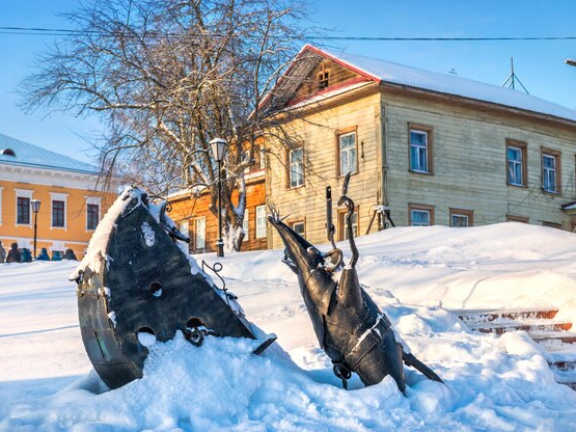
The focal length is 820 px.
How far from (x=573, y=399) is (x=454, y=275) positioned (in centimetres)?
767

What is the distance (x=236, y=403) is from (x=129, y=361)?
709mm

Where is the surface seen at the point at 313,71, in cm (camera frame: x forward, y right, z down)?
(2952, 93, -518)

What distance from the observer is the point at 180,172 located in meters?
24.4

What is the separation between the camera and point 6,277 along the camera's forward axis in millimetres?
16653

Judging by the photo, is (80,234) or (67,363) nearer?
(67,363)

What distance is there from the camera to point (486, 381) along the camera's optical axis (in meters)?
6.27

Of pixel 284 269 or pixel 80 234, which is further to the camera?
pixel 80 234

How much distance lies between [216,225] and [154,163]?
1017 centimetres

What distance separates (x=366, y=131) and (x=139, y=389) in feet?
74.7

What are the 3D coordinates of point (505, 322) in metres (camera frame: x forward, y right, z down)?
(10.81, 2.86, 1.39)

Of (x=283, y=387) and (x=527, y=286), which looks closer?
(x=283, y=387)

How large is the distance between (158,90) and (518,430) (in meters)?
19.4

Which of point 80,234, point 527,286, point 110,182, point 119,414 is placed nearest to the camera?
point 119,414

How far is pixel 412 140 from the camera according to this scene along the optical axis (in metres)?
27.6

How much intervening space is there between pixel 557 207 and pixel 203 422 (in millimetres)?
28822

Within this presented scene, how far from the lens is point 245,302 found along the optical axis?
1127 centimetres

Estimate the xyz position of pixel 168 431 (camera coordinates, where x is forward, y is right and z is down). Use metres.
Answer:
(4.62, -0.67, 1.21)

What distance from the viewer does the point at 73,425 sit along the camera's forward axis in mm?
4695

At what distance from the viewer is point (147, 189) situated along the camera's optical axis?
24.0 m

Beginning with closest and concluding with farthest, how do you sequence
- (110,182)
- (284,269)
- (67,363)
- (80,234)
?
(67,363) < (284,269) < (110,182) < (80,234)

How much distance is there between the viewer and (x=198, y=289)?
211 inches

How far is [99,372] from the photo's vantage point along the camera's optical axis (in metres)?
5.29
